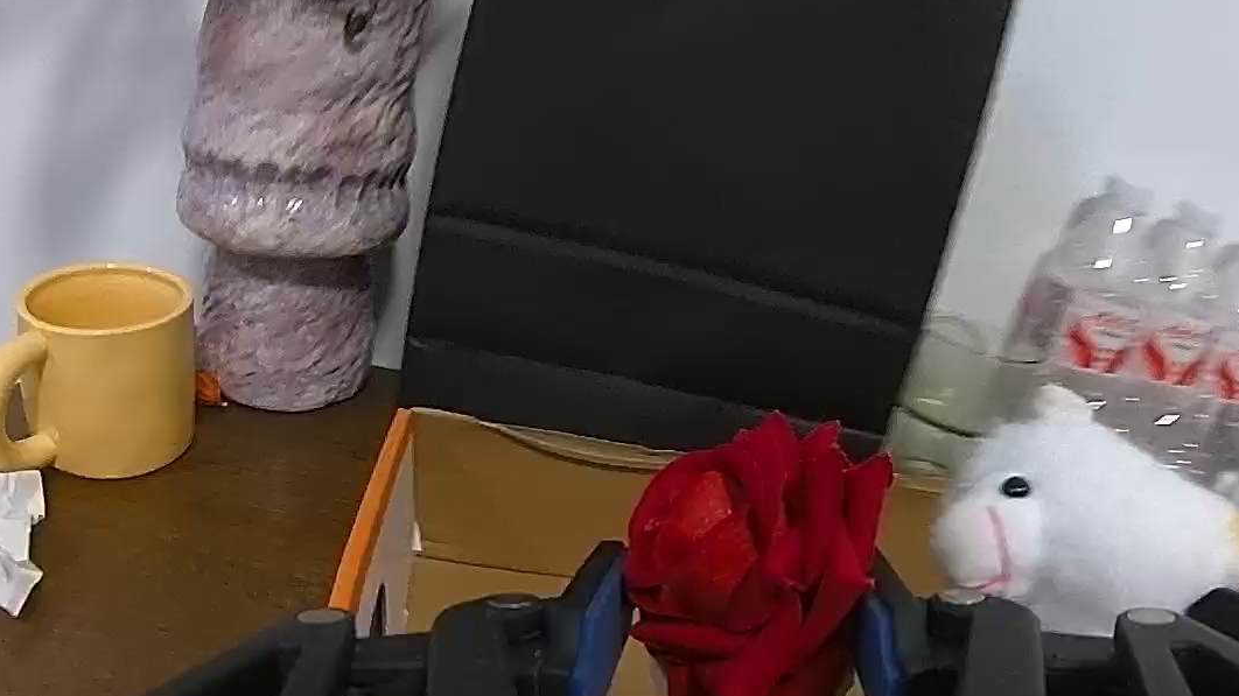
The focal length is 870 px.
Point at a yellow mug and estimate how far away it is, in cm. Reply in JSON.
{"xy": [100, 373], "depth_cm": 30.8}
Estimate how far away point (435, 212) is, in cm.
39.6
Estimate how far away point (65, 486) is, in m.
0.310
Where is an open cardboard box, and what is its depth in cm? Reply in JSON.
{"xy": [510, 499], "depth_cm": 35.1}
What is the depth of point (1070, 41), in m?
0.499
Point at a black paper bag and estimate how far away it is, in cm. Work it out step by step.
Pixel: (721, 149)
Endpoints: (449, 104), (951, 230)
Apparent size = √((951 − 449)² + (230 − 104)²) = 518 px
Physical size ≈ 24.8 cm
Depth = focal length × physical size / apparent size = 870 × 24.8 / 518 = 41.7 cm
